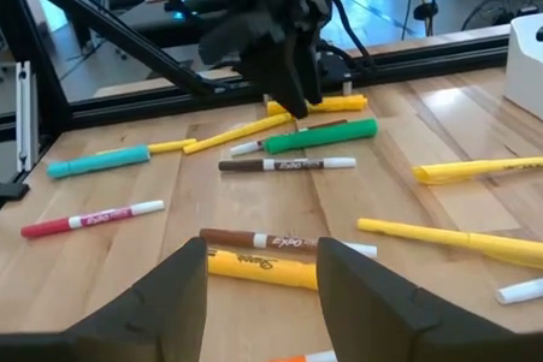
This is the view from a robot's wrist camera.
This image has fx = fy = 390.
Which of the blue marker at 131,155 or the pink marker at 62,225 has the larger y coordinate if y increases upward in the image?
The blue marker
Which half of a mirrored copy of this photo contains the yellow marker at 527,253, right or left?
Left
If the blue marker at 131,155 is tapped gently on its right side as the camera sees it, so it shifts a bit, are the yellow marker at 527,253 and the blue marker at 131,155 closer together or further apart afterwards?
Further apart
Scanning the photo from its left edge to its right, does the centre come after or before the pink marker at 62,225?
After
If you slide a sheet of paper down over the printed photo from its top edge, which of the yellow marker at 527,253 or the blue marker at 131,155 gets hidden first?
The blue marker
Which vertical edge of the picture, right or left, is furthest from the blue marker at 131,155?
Right
